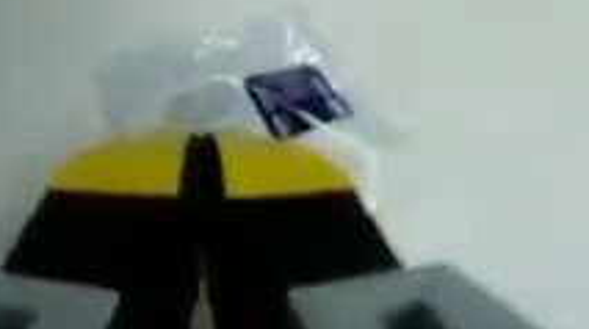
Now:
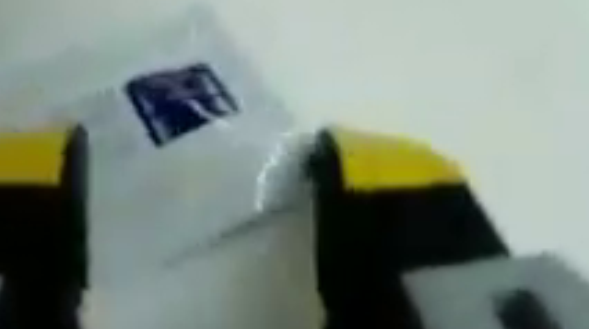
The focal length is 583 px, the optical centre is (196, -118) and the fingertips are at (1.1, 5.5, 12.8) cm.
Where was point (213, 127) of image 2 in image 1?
[323, 128]
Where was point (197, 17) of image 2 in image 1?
[294, 22]
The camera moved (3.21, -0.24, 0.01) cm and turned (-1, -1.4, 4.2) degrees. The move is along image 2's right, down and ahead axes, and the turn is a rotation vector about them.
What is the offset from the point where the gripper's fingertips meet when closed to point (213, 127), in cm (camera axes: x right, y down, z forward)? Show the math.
In image 1: (323, 128)
Lens distortion: too large to triangulate
Estimated depth: about 12.9 cm
Right of the camera: about 0.4 cm
Down from the camera: about 5.8 cm
From the fingertips = (right, down, depth) - fingertips = (0.4, 5.8, 12.9) - (1.1, 5.5, 12.8) = (-0.7, 0.3, 0.1) cm
Would closing now pinch that exact spot? yes
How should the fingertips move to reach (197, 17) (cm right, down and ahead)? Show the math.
In image 1: (294, 22)
Lens distortion: small
With the camera's turn undone = (294, 22) rotated by (1, 1.4, -4.2) degrees = (318, 4)
Parallax in x = 318 - 197 = 121 px
Pixels from centre = 318 - 196 = 122 px
Depth = (focal length * move right - pixels from centre * move ahead) / parallax = (583 * 3.21 - 122 * 0.01) / 121 = (1871.43 - 1.22) / 121 = 1870.21 / 121 = 15.5 cm
Right of the camera = (x - centre x) * depth / focal length = (197 - 196) * 15.5 / 583 = 0.0 cm
Down from the camera = (y - centre y) * depth / focal length = (17 - (-118)) * 15.5 / 583 = 3.6 cm
From the fingertips = (right, down, depth) - fingertips = (0.0, 3.6, 15.5) - (1.1, 5.5, 12.8) = (-1.1, -1.9, 2.7) cm
Would closing now pinch that exact spot? no
